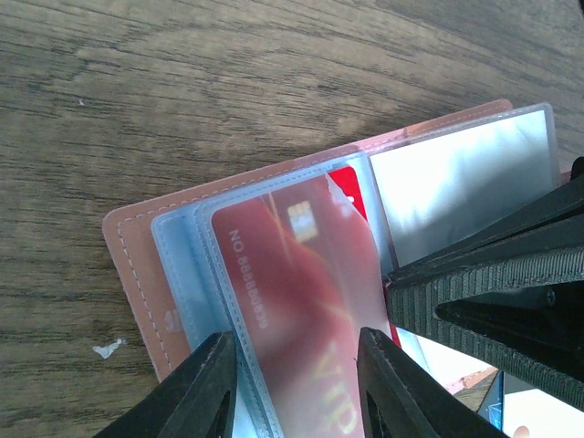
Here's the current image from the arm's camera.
If I'm looking through this camera, how far away is pixel (226, 370)? Answer in m. Roughly is fine.
Around 0.09 metres.

Let me check the distance from pixel (441, 210) to pixel (266, 140). Answer in m. Roughly is fine.
About 0.07 metres.

Is pixel (441, 210) nearer to the point the photo was taken from than pixel (541, 361)? Return a boolean.
False

Check whether the distance from the camera to pixel (266, 140) is below 0.21 metres. Return a boolean.
True

Which is farther away in this picture, pixel (537, 355) or pixel (406, 260)?
Pixel (406, 260) is farther.

Could you estimate how far pixel (210, 177) is from the camera? Answer in m. Roughly is fine.
Its depth is about 0.11 metres.

